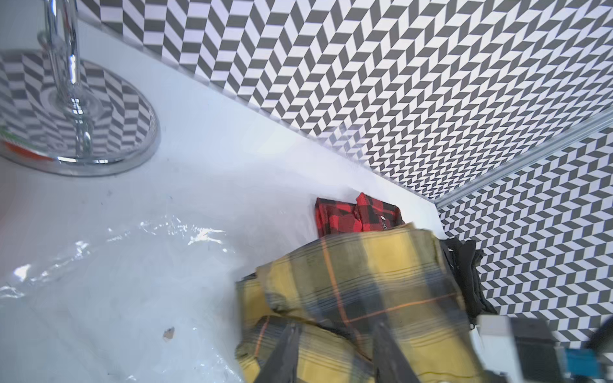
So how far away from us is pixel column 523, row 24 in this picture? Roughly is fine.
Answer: 371 mm
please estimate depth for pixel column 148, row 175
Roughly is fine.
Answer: 295 mm
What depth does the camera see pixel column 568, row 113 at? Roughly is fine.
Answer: 539 mm
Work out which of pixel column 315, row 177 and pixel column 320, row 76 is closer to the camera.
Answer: pixel column 320, row 76
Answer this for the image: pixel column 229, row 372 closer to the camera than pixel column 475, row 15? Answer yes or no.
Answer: yes
